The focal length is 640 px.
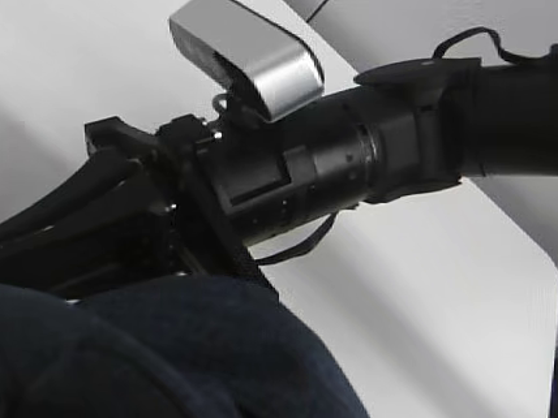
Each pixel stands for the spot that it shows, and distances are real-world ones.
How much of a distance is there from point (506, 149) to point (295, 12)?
529 millimetres

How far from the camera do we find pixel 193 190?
9.82 inches

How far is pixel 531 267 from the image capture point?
0.726 m

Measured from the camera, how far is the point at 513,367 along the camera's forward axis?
612 mm

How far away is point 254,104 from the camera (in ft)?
0.845

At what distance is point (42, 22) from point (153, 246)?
36.1 cm

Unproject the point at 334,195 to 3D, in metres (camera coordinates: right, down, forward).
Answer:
(0.024, -0.006, 0.287)

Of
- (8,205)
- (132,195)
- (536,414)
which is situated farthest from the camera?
(536,414)

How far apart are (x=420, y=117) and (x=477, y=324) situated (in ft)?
1.219

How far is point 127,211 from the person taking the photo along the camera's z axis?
0.237 metres

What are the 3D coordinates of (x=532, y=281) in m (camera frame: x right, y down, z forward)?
(0.266, 0.076, 0.711)

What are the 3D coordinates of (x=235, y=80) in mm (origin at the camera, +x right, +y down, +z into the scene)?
(-18, -52, 255)

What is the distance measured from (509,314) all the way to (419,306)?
12.1cm

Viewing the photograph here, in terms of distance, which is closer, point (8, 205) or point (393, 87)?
point (393, 87)

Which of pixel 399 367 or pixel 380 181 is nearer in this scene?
pixel 380 181

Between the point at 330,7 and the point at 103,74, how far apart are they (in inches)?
12.97

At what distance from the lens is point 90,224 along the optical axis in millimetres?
233

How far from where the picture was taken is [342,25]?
757 mm

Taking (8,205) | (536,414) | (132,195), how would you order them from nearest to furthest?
(132,195)
(8,205)
(536,414)

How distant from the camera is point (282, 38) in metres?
0.251

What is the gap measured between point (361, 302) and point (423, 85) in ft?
0.949

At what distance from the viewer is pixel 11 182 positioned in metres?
0.431

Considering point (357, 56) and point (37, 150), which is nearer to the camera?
point (37, 150)
